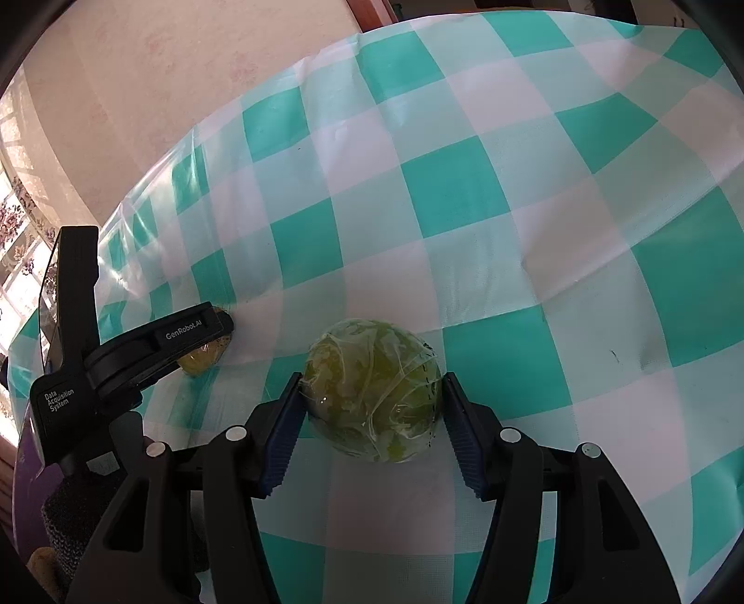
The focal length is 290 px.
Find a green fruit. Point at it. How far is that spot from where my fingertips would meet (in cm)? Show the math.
Where the fingertips would meet: pixel (376, 387), depth ≈ 12.9 cm
Green fruit: pixel (370, 382), depth ≈ 9.5 cm
Forward = object depth − fingertip depth = 9.5 − 12.9 = -3.4 cm
Right of the fingertips ≈ -0.2 cm
Down from the fingertips ≈ -1.1 cm
Straight-line distance = √(forward² + right² + down²) = √((-3.4)² + (-0.2)² + (-1.1)²) = 3.6 cm
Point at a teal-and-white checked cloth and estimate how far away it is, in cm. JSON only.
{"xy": [523, 189], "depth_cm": 14.2}
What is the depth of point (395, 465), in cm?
11.5
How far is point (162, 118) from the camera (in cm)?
49.1
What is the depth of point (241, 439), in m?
0.07
